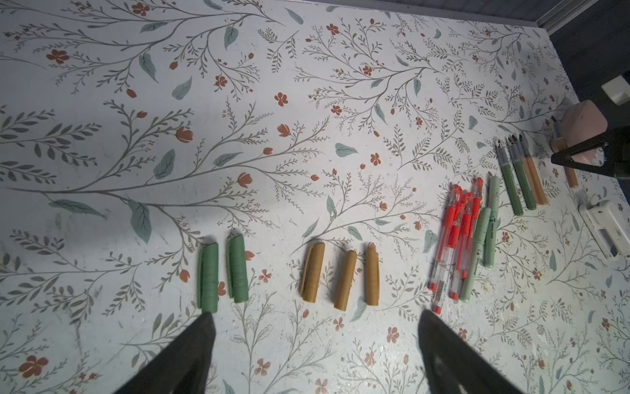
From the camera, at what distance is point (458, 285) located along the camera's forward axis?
29.4 cm

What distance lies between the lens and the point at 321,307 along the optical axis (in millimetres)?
233

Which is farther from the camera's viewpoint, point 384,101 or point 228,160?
point 384,101

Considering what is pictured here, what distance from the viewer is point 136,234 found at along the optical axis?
7.78 inches

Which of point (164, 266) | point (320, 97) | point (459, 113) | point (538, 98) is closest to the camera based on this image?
point (164, 266)

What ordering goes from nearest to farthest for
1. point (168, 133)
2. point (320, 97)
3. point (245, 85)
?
point (168, 133)
point (245, 85)
point (320, 97)

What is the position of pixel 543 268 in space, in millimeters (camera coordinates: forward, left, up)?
(351, -364, -107)

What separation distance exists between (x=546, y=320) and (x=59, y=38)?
2.230 feet

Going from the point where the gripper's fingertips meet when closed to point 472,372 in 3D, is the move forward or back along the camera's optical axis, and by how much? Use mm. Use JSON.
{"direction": "back", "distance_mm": 32}

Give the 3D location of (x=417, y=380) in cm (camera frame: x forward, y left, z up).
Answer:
(24.8, -11.6, -19.3)

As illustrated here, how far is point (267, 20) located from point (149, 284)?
0.32m

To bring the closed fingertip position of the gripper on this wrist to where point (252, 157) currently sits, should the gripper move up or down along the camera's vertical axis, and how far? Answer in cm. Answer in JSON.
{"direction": "up", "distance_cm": 9.2}

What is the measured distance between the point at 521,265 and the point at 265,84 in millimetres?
447

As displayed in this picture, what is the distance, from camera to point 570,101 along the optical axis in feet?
1.63

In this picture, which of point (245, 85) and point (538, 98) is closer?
point (245, 85)

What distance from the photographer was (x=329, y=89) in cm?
29.9

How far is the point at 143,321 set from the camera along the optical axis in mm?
186

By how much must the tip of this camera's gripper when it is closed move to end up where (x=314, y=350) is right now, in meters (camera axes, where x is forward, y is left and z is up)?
(0.126, 0.000, -0.094)

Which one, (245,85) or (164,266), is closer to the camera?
(164,266)

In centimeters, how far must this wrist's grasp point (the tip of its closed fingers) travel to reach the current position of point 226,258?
14.8

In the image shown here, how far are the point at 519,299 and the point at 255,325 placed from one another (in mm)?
374

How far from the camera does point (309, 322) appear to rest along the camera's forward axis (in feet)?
0.74

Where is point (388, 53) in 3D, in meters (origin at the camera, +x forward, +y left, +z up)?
(0.351, -0.118, 0.214)

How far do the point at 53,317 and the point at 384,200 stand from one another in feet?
1.07

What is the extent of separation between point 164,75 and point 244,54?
9.3 centimetres

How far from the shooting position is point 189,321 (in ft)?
0.64

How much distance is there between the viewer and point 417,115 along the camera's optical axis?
340 mm
